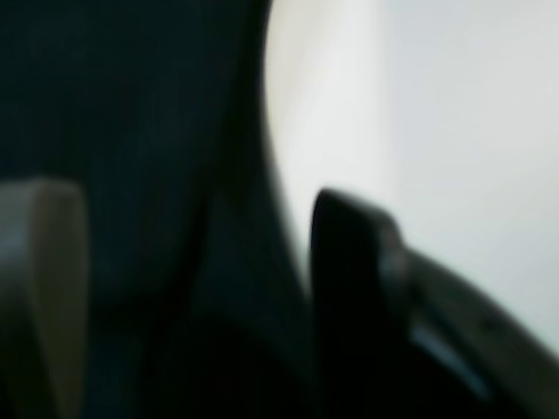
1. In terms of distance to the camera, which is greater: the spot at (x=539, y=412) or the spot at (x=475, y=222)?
spot at (x=475, y=222)
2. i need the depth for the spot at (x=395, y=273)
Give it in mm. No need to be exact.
89
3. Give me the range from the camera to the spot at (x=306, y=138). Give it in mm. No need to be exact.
170
